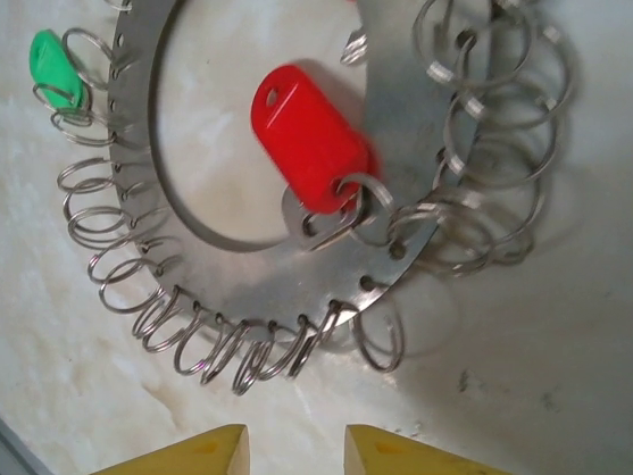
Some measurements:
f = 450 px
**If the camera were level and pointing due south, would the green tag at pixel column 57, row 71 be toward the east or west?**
east

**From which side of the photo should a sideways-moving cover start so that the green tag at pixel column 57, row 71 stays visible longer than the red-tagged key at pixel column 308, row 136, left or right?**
right

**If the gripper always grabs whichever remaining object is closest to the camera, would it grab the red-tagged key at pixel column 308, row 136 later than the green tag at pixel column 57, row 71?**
no

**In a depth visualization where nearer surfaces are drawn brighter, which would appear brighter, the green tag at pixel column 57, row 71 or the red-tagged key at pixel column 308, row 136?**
the red-tagged key

